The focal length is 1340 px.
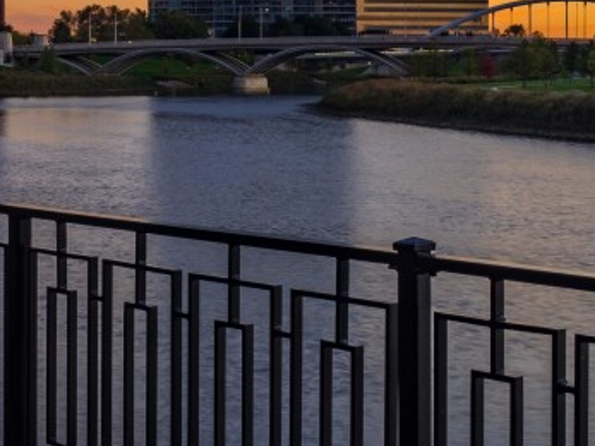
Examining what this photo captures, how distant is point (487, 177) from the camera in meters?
39.7

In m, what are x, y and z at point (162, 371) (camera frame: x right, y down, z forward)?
(-1.32, 1.44, 13.13)

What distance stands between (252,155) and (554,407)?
4517 centimetres

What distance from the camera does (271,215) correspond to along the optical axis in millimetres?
29859

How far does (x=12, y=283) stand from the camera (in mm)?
4718

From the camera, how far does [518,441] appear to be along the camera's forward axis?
140 inches

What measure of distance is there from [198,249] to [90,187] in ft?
48.4

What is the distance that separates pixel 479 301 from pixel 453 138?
141 feet

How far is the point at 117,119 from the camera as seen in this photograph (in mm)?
78221

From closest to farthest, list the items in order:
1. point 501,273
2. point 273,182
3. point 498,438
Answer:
point 501,273 < point 498,438 < point 273,182

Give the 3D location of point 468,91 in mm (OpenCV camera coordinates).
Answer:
(9476, -7324, 75584)

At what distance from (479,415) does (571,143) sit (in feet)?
178

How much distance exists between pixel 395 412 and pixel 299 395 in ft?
1.23

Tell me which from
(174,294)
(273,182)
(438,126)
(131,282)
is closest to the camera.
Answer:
(174,294)

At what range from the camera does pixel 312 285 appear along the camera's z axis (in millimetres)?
17568

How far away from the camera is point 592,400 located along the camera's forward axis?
12206mm

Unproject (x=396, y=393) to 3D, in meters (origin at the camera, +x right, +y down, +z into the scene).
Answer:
(0.27, 0.46, 3.77)

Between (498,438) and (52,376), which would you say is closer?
(52,376)

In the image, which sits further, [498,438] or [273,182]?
[273,182]

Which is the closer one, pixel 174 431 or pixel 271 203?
pixel 174 431

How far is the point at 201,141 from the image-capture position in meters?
56.3

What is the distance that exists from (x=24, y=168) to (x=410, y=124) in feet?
111

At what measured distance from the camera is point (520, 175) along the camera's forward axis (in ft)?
133
